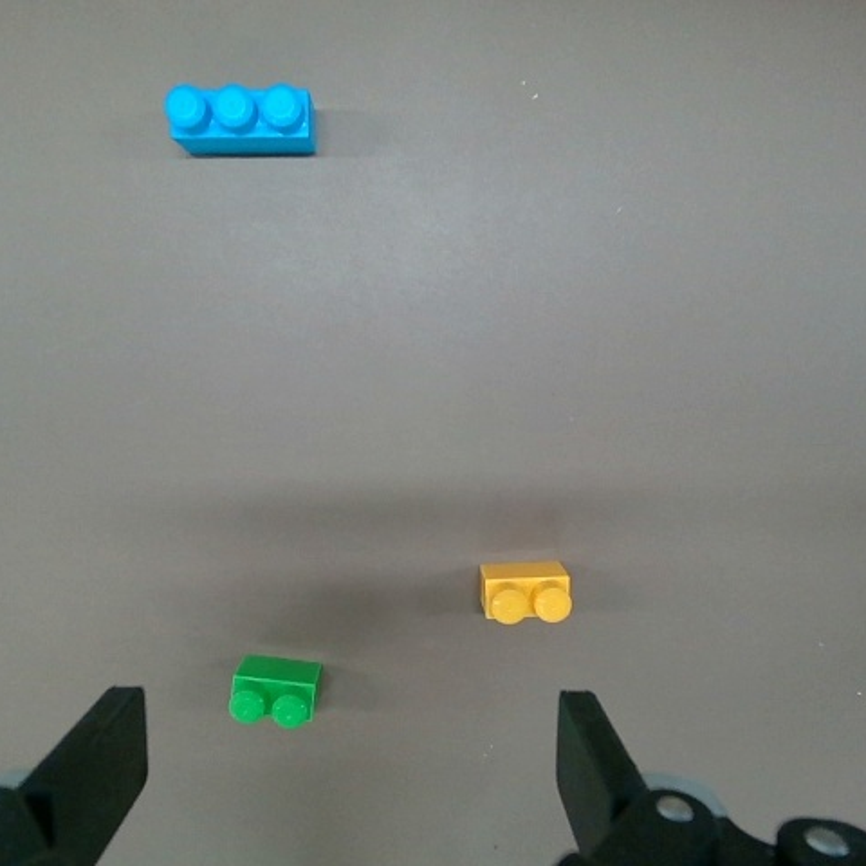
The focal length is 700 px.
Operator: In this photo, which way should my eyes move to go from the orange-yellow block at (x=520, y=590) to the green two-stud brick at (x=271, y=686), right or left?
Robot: Left
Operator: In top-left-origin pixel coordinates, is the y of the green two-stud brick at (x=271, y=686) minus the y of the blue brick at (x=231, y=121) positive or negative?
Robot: Positive
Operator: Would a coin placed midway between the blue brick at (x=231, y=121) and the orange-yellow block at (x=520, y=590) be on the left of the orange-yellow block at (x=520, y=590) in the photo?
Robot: Yes
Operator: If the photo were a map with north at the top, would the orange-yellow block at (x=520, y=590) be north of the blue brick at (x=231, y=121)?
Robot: No
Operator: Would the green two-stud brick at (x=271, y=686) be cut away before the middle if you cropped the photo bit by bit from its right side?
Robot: No
